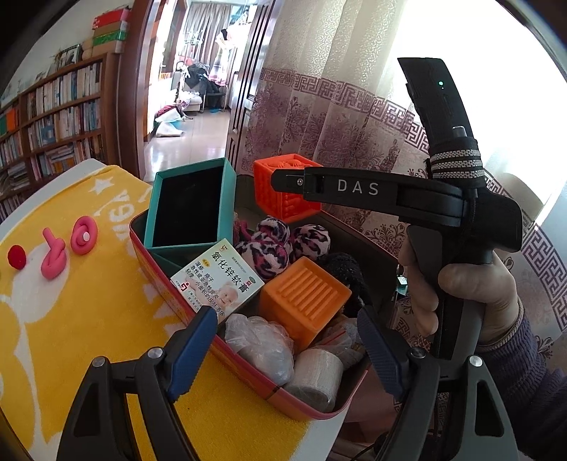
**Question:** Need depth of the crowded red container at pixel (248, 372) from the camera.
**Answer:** 11.6 cm

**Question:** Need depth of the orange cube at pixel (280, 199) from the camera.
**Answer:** 18.7 cm

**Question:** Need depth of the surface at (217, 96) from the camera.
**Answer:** 343.6 cm

